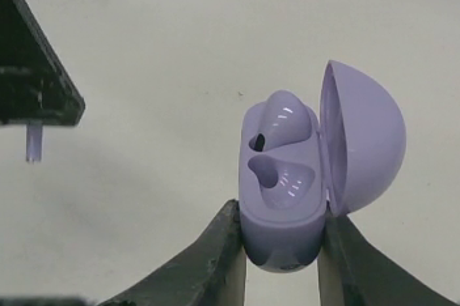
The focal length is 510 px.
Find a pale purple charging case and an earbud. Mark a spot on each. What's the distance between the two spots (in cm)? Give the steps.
Pale purple charging case: at (349, 158), depth ≈ 10.6 cm
Earbud: at (285, 119), depth ≈ 13.1 cm
Offset across the image ≈ 1.7 cm
Depth offset = 13.1 - 10.6 = 2.5 cm
Straight-line distance = sqrt(offset across the image^2 + depth offset^2) = sqrt(1.7^2 + 2.5^2) = 3.0 cm
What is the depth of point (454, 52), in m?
0.476
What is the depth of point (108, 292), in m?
0.299
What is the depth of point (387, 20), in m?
0.515
